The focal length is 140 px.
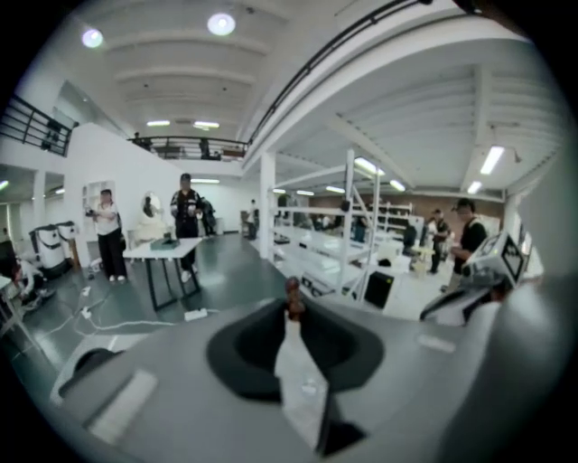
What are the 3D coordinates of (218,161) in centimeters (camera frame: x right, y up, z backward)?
(-239.7, 236.0, -390.9)

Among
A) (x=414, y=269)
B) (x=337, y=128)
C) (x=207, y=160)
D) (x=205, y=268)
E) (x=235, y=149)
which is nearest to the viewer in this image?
(x=337, y=128)

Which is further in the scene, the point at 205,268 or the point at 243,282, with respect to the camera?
the point at 205,268

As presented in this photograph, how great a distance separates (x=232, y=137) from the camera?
20.092 ft

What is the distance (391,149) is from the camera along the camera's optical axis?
220.5 cm

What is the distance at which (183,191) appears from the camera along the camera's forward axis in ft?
5.667

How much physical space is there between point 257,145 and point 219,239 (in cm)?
330.8

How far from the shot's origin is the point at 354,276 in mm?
1515

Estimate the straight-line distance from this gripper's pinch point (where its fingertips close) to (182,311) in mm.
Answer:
1801

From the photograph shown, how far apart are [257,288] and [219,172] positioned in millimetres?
4034

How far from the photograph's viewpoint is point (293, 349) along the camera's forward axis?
330 millimetres

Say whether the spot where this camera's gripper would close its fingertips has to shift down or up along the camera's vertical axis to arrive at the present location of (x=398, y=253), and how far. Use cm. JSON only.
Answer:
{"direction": "down", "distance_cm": 27.1}

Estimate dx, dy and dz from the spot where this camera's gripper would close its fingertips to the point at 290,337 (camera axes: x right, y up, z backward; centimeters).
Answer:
(-0.8, -28.6, -26.3)

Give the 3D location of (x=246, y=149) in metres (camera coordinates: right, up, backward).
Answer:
(-1.710, 3.207, -4.657)

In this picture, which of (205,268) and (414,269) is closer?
(205,268)

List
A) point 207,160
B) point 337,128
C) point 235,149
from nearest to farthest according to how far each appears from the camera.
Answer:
point 337,128
point 207,160
point 235,149

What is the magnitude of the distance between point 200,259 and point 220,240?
67.73 inches

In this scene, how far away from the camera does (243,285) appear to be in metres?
1.886

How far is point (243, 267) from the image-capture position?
248.6cm

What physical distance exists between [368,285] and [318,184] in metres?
1.758

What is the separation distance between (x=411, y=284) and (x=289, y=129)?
3769 mm

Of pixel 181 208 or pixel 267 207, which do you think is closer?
pixel 181 208

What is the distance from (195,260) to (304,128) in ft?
10.472

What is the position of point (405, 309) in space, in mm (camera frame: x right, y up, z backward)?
(1838, -1231, -1596)

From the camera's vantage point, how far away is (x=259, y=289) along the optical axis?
1810mm

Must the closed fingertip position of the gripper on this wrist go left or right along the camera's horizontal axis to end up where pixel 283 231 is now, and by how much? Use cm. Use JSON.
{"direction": "left", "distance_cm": 13.3}

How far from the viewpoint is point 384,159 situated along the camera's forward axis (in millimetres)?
2481
